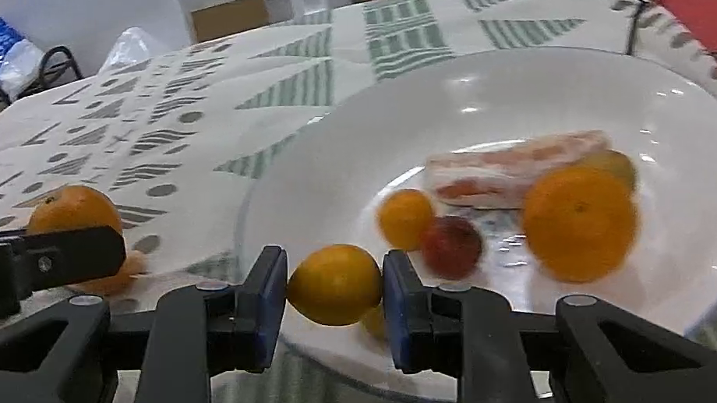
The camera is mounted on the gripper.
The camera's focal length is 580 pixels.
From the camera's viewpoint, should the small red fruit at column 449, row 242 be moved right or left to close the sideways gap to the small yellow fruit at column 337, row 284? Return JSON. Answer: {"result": "left"}
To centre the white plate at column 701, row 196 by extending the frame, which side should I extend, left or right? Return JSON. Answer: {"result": "right"}
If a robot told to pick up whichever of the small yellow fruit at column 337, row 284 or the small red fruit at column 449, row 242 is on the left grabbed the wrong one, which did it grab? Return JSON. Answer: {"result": "the small red fruit"}
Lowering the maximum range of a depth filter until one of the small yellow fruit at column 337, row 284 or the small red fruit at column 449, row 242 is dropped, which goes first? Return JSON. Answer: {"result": "the small red fruit"}
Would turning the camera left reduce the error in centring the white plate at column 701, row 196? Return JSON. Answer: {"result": "no"}
